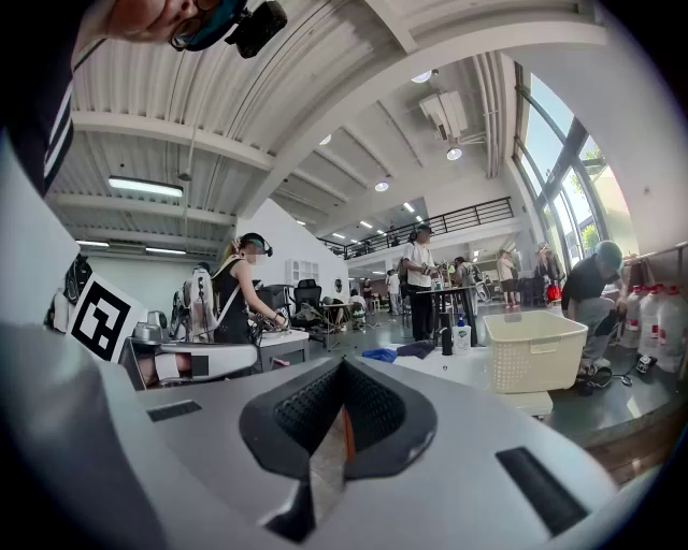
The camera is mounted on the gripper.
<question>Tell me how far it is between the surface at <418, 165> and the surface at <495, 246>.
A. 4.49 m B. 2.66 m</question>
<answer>A</answer>
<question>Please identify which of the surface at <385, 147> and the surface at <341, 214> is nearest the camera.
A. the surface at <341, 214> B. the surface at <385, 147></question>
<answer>B</answer>
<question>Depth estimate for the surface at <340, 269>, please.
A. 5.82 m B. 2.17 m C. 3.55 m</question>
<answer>A</answer>
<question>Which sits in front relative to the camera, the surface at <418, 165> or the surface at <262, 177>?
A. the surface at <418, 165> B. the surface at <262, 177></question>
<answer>B</answer>
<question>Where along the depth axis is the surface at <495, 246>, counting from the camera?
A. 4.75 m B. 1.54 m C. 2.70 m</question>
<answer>A</answer>
